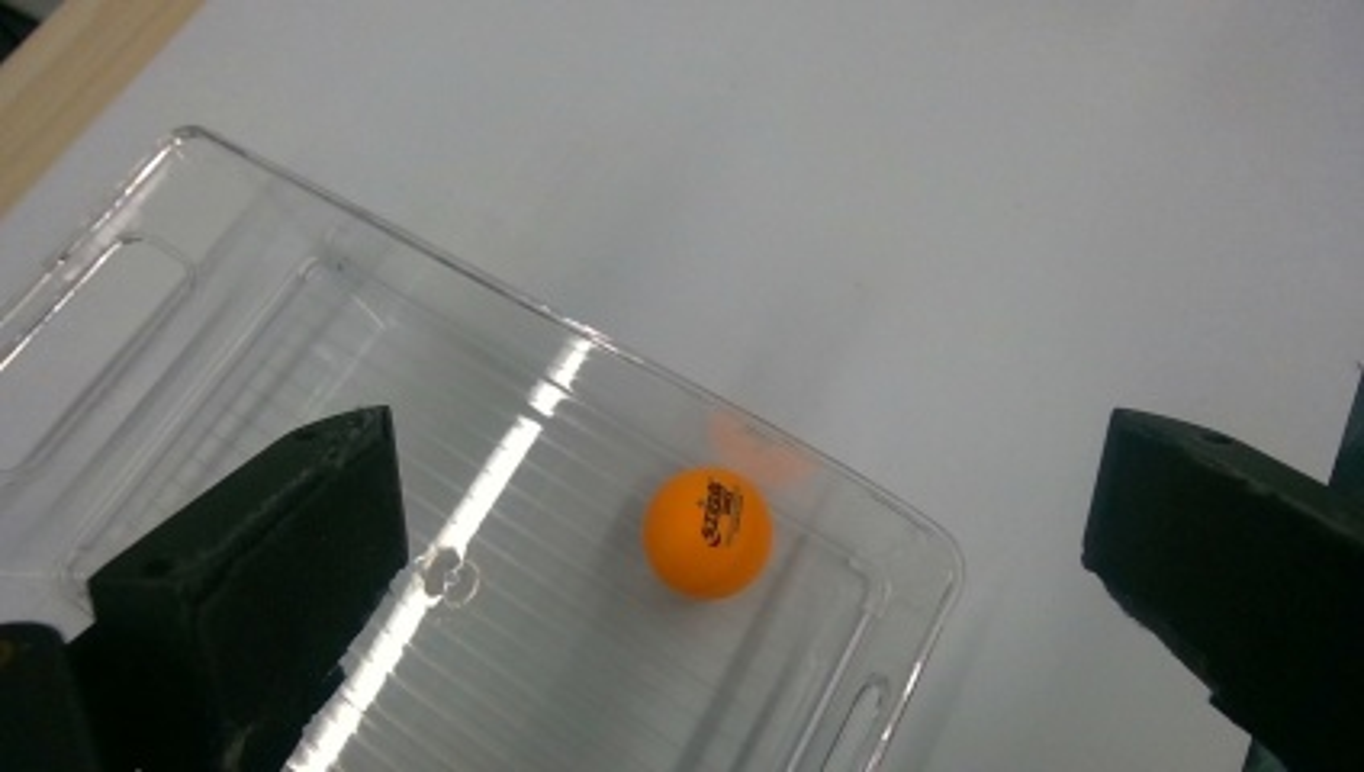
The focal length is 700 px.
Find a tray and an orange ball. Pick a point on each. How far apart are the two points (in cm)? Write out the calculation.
Tray: pixel (239, 313), depth ≈ 28.0 cm
Orange ball: pixel (709, 522), depth ≈ 20.1 cm
Gap in the image plane ≈ 19.9 cm
Depth gap = 28.0 - 20.1 = 7.9 cm
Distance = √(gap in the image plane² + depth gap²) = √(19.9² + 7.9²) = 21.4 cm
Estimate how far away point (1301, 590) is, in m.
0.064
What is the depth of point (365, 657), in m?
0.237
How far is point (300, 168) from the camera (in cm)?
30.2
